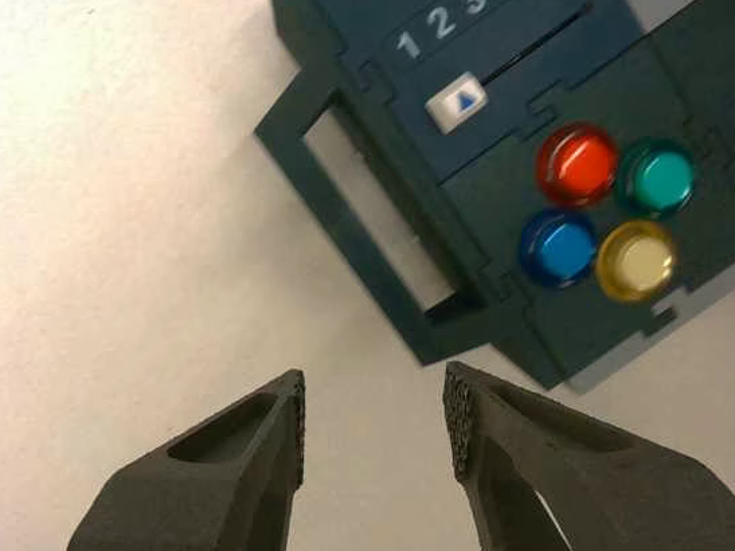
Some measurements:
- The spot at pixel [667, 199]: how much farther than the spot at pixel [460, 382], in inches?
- 4.0 in
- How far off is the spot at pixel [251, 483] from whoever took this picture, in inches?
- 3.2 in
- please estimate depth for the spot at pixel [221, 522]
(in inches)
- 2.8 in
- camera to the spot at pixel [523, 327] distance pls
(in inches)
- 9.5 in
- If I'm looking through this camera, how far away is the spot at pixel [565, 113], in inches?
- 9.1 in
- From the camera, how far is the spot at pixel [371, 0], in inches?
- 8.5 in
